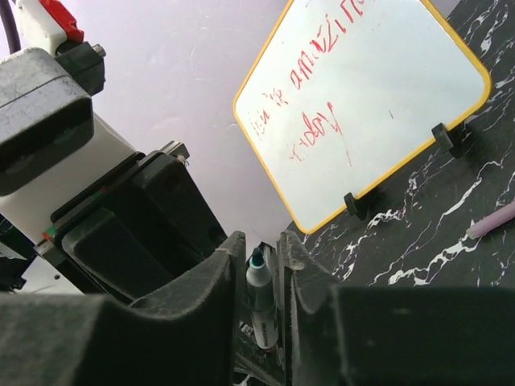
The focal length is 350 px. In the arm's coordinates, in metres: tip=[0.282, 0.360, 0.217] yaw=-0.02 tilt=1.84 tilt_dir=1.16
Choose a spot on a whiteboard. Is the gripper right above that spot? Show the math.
Whiteboard: pixel (368, 72)
Spot straight below the gripper: (261, 237)
Error right in the image ≈ 0.109 m
Error up in the image ≈ 0.312 m
Image right, in the arm's axes = (cos(yaw), sin(yaw)) = (cos(-0.02), sin(-0.02)) = (1.000, -0.020)
Image up, in the arm's axes = (-sin(yaw), cos(yaw)) = (0.020, 1.000)
Move = error right * image right + error up * image up = 0.109 * (1.000, -0.020) + 0.312 * (0.020, 1.000) = (0.115, 0.310) m
New position = tip + move = (0.282, 0.360) + (0.115, 0.310) = (0.397, 0.670) m
Length of the move = sqrt(0.115^2 + 0.310^2) = 0.331 m
Lined up (within 0.02 m)? 0.331 >= 0.02, so no
